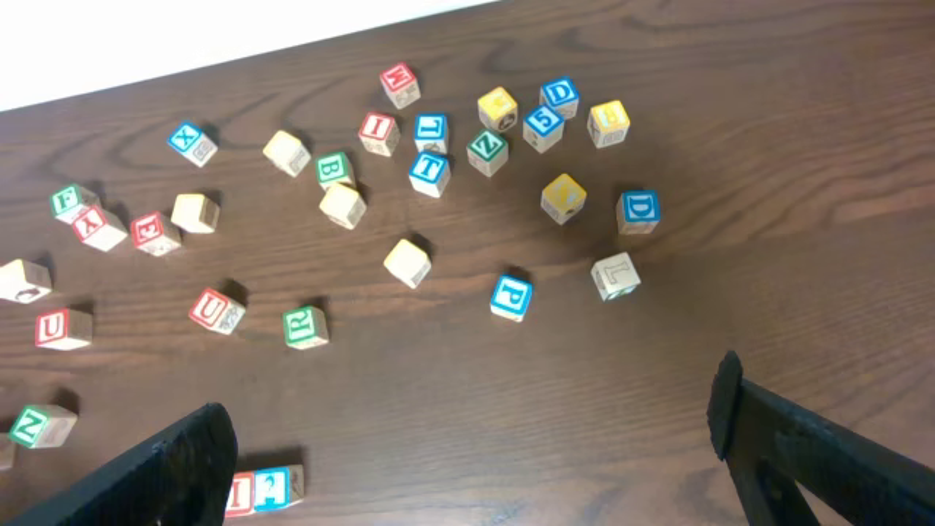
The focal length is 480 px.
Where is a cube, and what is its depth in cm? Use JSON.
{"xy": [215, 313], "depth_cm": 43.7}
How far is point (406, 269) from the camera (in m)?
0.43
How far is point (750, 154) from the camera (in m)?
0.48
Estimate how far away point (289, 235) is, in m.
0.49
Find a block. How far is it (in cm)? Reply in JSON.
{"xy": [190, 140], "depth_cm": 50.3}
